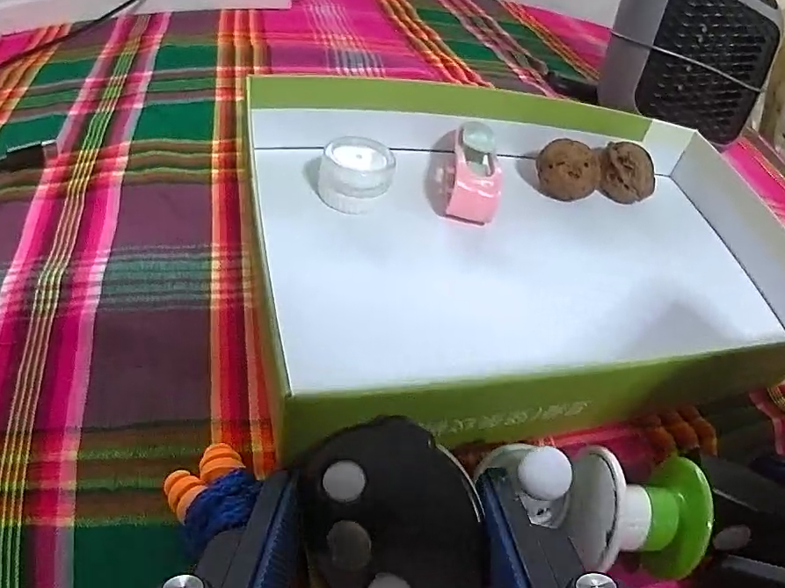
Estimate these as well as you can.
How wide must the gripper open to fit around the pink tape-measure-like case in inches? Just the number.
0.8

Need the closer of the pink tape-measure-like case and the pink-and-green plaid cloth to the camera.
pink-and-green plaid cloth

